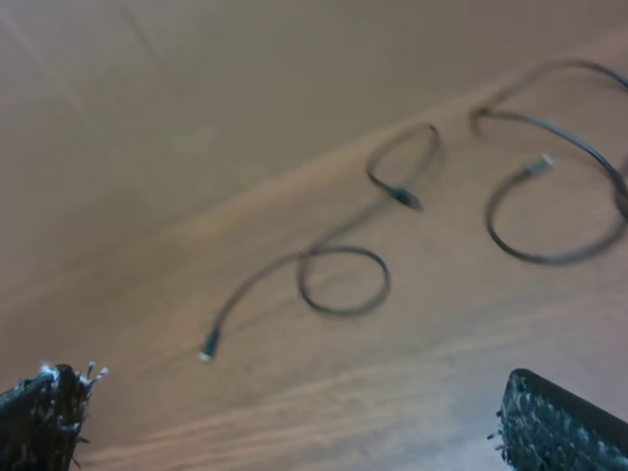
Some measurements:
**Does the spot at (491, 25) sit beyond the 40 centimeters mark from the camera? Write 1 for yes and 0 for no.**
1

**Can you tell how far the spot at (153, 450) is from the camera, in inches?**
15.8 inches

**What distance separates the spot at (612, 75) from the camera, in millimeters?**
496 millimeters

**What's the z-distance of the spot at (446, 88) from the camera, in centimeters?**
61.3 centimeters

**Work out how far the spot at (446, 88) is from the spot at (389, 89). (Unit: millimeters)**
84 millimeters

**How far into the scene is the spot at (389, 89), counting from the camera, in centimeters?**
60.6 centimeters

